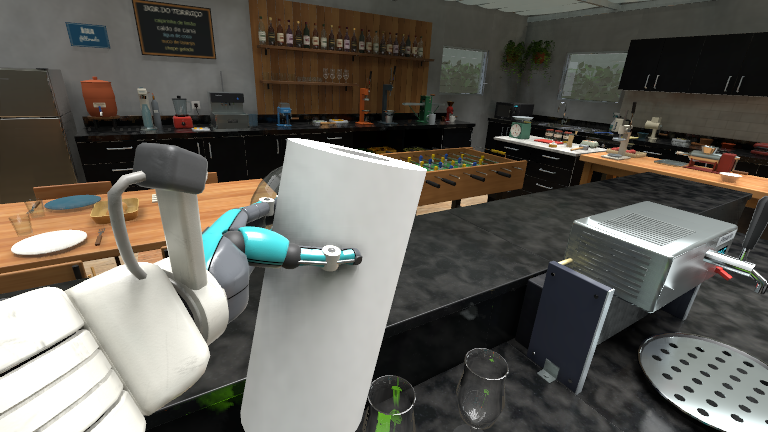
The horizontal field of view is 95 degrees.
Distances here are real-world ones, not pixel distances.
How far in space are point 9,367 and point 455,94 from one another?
6.302 meters

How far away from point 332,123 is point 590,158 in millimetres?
2980

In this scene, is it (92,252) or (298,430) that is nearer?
(298,430)

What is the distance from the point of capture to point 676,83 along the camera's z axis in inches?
168.85

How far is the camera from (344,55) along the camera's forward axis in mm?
4690

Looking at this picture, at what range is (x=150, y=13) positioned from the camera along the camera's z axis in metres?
3.537

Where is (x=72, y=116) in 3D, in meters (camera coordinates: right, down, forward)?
(-3.032, -0.968, 3.444)

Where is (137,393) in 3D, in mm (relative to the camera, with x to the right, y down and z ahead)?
(-84, 60, 120)

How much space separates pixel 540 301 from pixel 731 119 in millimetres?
5258

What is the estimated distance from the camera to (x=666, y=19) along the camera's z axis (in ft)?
14.887

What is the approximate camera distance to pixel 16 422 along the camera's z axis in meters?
0.086

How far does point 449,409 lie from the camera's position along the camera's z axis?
645 millimetres

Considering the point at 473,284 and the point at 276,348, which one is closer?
the point at 276,348

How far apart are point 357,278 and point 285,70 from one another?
4.695 m

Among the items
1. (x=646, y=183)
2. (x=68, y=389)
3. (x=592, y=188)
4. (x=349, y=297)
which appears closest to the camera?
(x=68, y=389)

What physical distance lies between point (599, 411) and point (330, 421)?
0.635m

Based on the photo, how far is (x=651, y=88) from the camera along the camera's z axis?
4.513 metres

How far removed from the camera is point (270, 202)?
24.3 centimetres

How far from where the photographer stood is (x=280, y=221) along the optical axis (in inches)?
8.79

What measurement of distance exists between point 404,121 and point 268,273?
525.6cm

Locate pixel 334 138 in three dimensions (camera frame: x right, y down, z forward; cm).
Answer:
(-60.3, -94.4, 431.1)

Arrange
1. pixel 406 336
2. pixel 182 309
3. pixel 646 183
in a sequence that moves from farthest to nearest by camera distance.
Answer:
pixel 646 183 > pixel 406 336 > pixel 182 309

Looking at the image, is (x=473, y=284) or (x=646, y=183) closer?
(x=473, y=284)
